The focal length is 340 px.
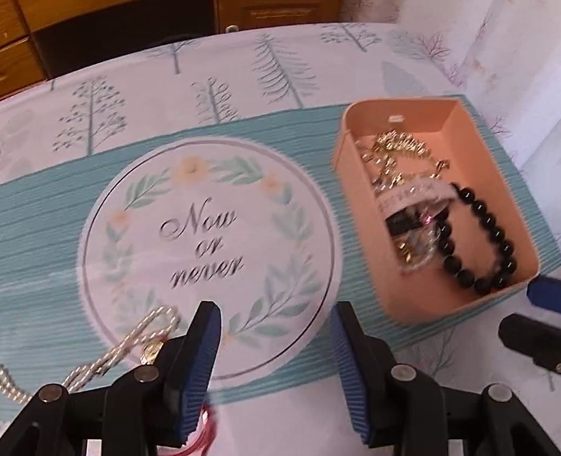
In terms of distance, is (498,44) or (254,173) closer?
(254,173)

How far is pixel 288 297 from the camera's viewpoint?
23.2 centimetres

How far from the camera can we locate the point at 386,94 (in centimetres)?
33.4

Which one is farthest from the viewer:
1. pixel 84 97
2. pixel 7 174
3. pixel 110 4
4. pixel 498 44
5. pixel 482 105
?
pixel 110 4

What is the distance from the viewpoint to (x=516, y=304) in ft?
0.773

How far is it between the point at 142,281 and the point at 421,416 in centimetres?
21.5

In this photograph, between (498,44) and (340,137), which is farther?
(498,44)

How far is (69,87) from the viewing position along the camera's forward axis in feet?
1.052

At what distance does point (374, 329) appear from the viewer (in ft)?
0.738

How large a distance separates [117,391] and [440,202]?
246 millimetres

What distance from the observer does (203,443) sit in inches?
7.17

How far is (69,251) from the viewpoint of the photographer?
0.235 meters

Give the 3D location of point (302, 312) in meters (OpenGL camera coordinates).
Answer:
(0.015, -0.059, -0.228)

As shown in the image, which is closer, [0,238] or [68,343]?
[68,343]

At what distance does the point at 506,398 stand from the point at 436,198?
0.559 ft

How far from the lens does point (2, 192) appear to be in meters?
0.254

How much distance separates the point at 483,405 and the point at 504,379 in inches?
8.29

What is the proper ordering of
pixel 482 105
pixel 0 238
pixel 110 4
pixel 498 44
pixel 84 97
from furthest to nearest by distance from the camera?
pixel 110 4
pixel 482 105
pixel 498 44
pixel 84 97
pixel 0 238

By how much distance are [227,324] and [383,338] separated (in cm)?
11.1

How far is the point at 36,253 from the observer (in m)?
0.231

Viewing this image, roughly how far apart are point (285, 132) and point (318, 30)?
0.651 feet

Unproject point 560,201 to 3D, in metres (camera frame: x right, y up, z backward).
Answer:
(0.380, 0.032, -0.334)

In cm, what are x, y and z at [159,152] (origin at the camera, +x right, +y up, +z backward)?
(-10.9, 6.7, -28.2)
